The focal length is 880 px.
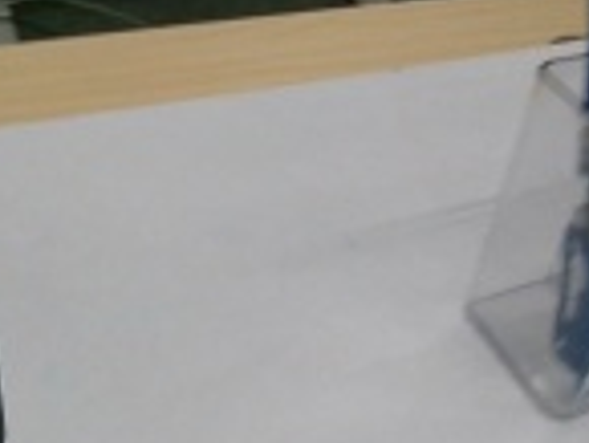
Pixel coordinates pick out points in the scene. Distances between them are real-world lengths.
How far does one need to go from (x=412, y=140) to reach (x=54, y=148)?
6.06 inches

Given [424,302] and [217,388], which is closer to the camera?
[217,388]

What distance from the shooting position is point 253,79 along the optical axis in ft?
1.526

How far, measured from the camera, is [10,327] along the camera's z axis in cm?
29.9

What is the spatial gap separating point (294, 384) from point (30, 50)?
0.260 m

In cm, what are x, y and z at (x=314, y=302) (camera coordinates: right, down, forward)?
(0.8, 3.0, 31.9)

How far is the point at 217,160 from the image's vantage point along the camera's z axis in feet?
1.237

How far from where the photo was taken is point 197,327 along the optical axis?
30.5 centimetres

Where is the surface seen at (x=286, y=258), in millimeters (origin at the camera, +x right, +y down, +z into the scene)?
(-2, 14, 335)

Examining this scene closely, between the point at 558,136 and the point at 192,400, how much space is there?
0.139 meters

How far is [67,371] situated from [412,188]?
0.162 meters

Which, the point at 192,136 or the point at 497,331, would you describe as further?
the point at 192,136

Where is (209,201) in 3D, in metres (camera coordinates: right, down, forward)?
(-0.033, -0.008, 0.355)

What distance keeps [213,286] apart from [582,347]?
0.430ft

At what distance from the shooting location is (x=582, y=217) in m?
0.249

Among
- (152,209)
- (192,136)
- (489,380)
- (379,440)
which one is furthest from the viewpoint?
(192,136)

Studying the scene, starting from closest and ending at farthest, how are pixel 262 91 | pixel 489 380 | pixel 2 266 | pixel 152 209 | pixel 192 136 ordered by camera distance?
pixel 489 380, pixel 2 266, pixel 152 209, pixel 192 136, pixel 262 91

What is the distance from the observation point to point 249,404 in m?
0.282

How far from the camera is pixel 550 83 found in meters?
0.251

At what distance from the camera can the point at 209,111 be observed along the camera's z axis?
40.2 centimetres

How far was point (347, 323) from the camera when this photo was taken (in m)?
0.312

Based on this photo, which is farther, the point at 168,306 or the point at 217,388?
the point at 168,306

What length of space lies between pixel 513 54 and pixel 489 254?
0.668 ft
